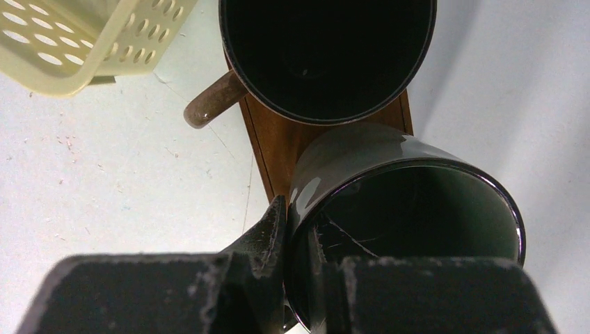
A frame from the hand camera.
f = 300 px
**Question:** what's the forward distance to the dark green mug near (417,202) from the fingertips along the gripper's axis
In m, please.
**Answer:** 0.015 m

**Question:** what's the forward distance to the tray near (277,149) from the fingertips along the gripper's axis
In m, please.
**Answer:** 0.047 m

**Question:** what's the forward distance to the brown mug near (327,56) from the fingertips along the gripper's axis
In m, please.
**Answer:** 0.076 m

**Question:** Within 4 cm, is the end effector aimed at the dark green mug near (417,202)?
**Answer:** No

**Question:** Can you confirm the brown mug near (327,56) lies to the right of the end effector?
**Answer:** Yes

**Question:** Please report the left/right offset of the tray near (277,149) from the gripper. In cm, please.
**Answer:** Left 1.2 cm

